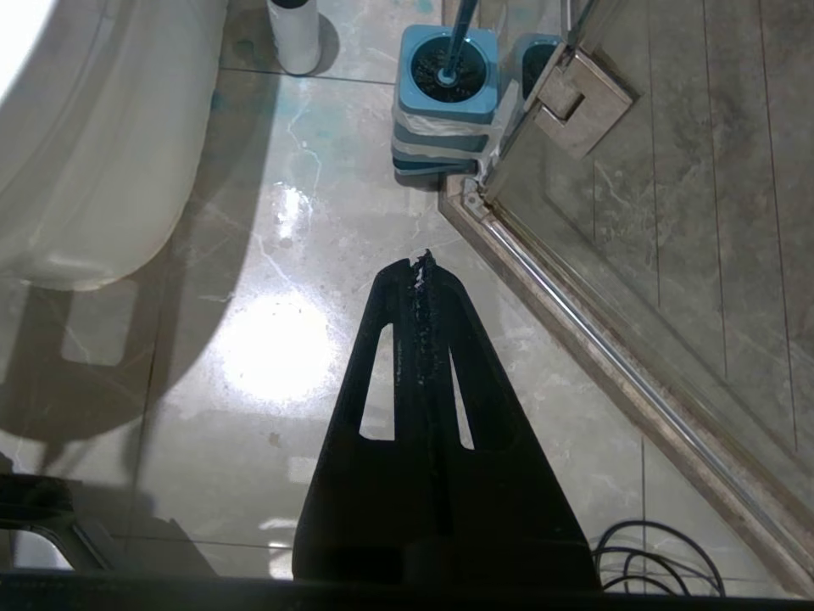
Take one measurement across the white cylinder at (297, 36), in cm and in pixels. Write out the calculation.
Real size ~ 5.5 cm
Opposite edges: (274, 38), (319, 36)
Size in the image = sqrt((319 - 274)**2 + (38 - 36)**2) = 45 px
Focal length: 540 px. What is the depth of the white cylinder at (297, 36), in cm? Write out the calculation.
Distance from the camera = focal length * real size / size in the image = 540 * 5.5 / 45 = 66.0 cm
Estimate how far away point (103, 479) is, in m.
0.598
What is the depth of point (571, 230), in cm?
52.7
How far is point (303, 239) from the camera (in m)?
0.666
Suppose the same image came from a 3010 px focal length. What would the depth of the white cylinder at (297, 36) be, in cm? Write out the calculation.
Distance from the camera = focal length * real size / size in the image = 3010 * 5.5 / 45 = 367.9 cm
